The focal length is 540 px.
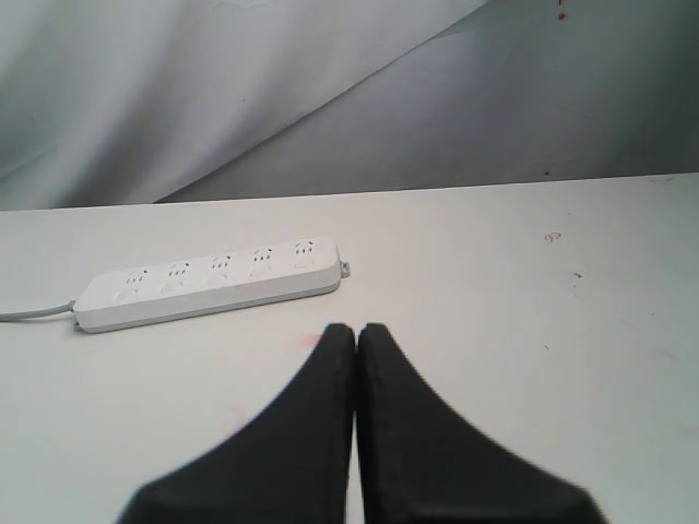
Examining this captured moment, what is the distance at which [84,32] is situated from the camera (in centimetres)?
96.8

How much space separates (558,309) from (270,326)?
249 millimetres

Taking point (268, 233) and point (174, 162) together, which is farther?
point (174, 162)

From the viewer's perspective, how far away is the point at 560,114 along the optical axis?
91.5 cm

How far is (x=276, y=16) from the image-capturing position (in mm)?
910

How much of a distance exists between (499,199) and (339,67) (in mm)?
434

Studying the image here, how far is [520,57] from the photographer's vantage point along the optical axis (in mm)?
882

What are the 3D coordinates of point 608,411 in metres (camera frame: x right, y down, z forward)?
(0.168, 0.111, 0.352)

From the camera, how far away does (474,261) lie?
53.1 centimetres

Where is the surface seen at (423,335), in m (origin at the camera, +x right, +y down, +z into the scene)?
(0.062, 0.079, 0.445)

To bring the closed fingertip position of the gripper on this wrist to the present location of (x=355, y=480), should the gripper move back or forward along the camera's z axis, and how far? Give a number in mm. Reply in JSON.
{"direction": "forward", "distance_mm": 220}

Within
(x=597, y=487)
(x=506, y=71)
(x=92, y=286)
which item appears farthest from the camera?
(x=506, y=71)

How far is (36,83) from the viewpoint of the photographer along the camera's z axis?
1041 mm

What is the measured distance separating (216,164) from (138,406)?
0.715m

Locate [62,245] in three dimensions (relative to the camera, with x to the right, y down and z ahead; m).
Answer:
(-0.376, 0.007, 0.714)

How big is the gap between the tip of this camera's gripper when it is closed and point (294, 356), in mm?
336

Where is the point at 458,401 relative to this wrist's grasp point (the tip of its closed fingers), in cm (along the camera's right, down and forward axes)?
(7.5, 8.0, 25.8)

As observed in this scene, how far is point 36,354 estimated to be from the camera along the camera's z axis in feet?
1.656

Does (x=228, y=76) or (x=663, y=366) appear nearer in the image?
(x=663, y=366)

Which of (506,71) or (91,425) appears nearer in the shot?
(91,425)

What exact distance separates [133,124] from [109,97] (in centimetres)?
6.3

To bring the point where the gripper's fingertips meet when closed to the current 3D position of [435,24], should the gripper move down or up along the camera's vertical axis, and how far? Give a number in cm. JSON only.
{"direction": "up", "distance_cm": 38.2}

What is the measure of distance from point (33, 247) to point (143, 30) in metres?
0.448

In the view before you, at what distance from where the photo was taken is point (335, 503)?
6.5 centimetres

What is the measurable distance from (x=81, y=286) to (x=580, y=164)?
2.635 ft

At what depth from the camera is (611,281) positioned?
471 mm

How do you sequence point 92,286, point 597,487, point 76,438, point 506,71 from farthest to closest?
point 506,71 > point 92,286 > point 76,438 > point 597,487
